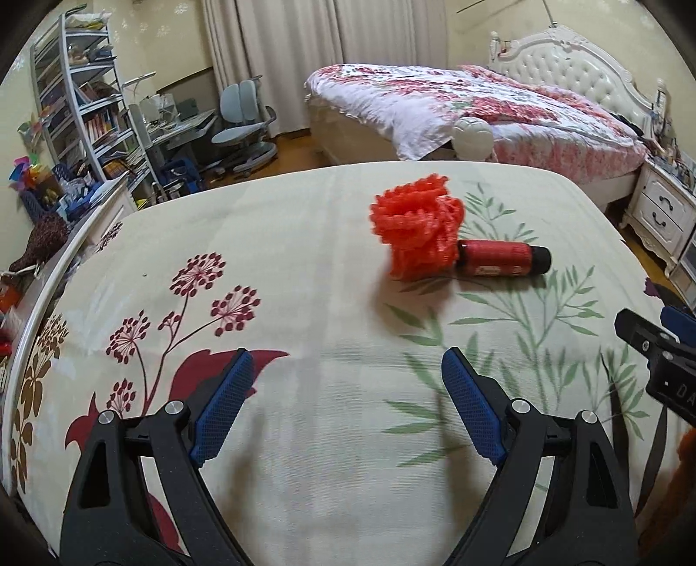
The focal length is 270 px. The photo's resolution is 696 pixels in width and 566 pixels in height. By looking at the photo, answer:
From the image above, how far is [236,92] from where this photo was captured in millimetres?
1712

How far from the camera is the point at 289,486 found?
95 mm

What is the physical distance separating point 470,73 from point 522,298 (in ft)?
8.191

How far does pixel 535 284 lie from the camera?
0.156 metres

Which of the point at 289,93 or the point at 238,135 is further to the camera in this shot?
the point at 289,93

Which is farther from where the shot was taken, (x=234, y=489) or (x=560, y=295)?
(x=560, y=295)

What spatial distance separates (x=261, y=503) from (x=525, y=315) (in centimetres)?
18.1

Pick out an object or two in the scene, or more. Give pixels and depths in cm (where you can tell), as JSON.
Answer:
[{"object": "orange mesh ball", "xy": [418, 231]}, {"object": "red bottle", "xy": [500, 259], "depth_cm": 15.1}]

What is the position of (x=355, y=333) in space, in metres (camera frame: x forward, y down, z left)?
(0.150, 0.029, -0.004)

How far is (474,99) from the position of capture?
21.05 inches

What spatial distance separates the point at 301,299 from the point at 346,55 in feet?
9.383

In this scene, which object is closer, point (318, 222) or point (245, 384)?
point (245, 384)

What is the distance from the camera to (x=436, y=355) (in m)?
0.134

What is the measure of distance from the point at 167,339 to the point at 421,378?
0.173 m

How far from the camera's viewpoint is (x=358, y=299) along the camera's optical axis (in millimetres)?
167

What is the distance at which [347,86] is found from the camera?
0.951 m

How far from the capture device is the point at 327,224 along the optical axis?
0.227 m

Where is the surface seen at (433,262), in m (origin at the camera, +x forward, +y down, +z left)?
(0.139, -0.010, -0.045)
